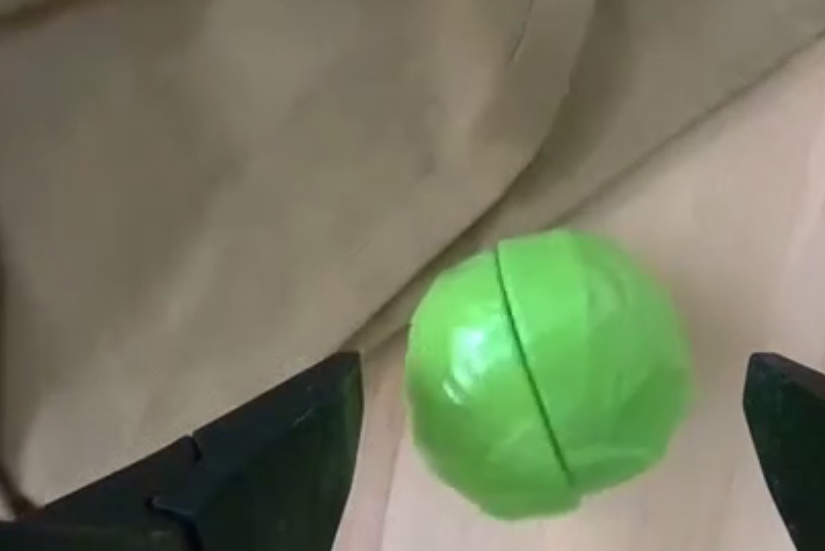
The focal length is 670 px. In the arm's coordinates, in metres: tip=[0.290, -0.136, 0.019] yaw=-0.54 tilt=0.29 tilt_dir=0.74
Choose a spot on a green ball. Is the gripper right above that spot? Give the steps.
Green ball: pixel (547, 373)
Spot straight below the gripper: (569, 387)
Offset right in the image ≈ -0.004 m
Offset up in the image ≈ 0.003 m
Image right, in the arm's axes = (cos(yaw), sin(yaw)) = (cos(-0.54), sin(-0.54)) = (0.858, -0.514)
Image up, in the arm's axes = (-sin(yaw), cos(yaw)) = (0.514, 0.858)
Move = offset right × image right + offset up × image up = -0.004 × (0.858, -0.514) + 0.003 × (0.514, 0.858) = (-0.002, 0.005) m
New position = tip + move = (0.290, -0.136) + (-0.002, 0.005) = (0.288, -0.131) m
Length of the move = √((-0.002)² + 0.005²) = 0.005 m
Lined up (within 0.02 m)? 0.005 < 0.02, so yes
